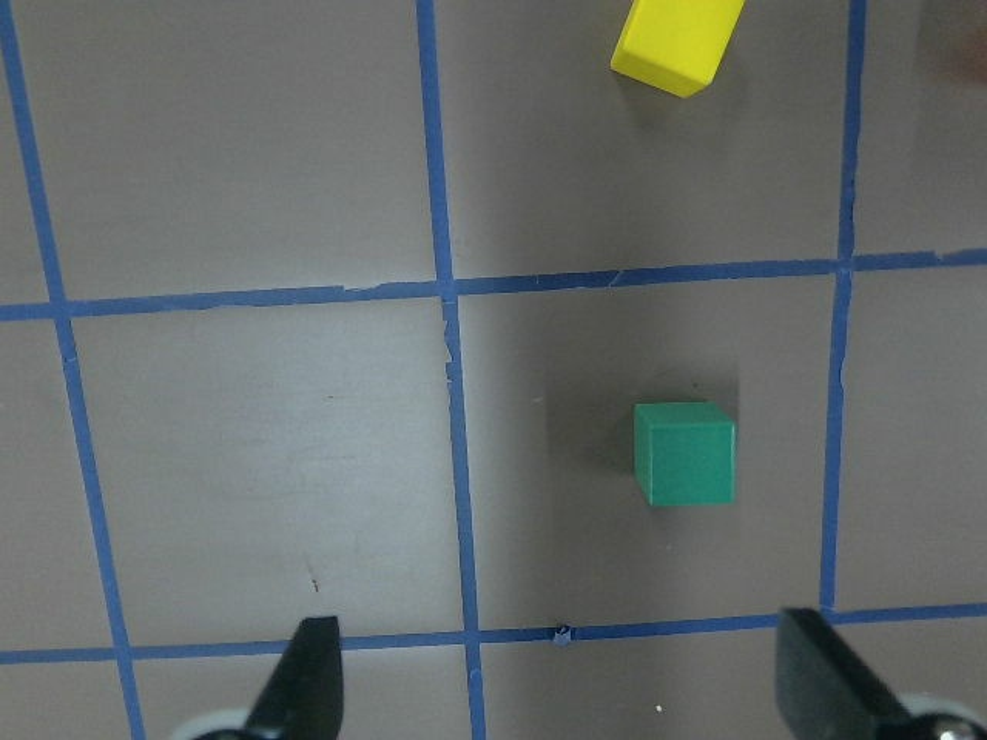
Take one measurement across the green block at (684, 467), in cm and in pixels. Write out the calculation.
True size ≈ 6.5 cm
Edges: (684, 401), (684, 506)
Size in the image = 506 − 401 = 105 px
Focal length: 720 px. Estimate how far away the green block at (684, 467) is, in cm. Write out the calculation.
Depth = focal length × true size / size in the image = 720 × 6.5 / 105 = 44.6 cm
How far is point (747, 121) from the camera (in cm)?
41.7
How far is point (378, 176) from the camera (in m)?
0.42
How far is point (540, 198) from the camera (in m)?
0.43
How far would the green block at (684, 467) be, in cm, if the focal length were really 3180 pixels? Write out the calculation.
Depth = focal length × true size / size in the image = 3180 × 6.5 / 105 = 196.9 cm
